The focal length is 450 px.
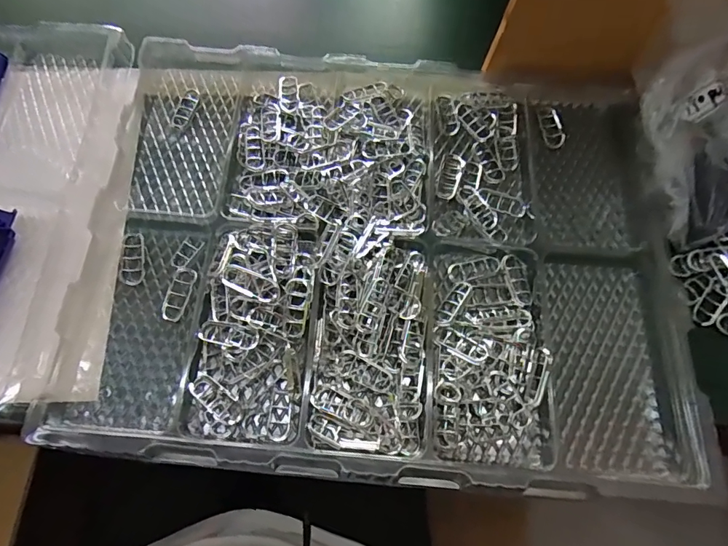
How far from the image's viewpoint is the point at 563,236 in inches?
18.78

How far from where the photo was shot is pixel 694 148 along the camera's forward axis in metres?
0.475

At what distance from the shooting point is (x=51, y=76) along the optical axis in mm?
493

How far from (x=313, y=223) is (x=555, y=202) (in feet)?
0.868

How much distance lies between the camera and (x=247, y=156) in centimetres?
46.2

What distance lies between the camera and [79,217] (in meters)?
0.410

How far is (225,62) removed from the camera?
0.509 m

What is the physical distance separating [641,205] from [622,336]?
5.62 inches

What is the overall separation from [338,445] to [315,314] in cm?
11.2

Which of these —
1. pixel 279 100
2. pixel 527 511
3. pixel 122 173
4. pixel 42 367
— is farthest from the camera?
pixel 527 511

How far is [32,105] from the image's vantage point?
0.477 meters

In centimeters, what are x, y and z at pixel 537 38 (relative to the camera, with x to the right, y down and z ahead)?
(18.0, -24.6, 48.0)

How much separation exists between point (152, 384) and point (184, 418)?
1.83 inches

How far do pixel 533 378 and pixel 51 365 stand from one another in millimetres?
421

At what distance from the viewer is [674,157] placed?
0.466 meters

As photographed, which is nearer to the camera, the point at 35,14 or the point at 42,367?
the point at 42,367

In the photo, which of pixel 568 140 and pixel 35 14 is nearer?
pixel 568 140

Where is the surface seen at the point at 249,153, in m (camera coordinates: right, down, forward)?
(-0.122, -0.125, 0.463)

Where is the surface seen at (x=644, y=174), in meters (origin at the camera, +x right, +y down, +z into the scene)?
(0.293, -0.104, 0.490)

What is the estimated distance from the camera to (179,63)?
50.6cm

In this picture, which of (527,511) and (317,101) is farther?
(527,511)

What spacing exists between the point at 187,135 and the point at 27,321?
0.244 metres

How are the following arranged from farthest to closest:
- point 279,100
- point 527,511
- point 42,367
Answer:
point 527,511
point 279,100
point 42,367
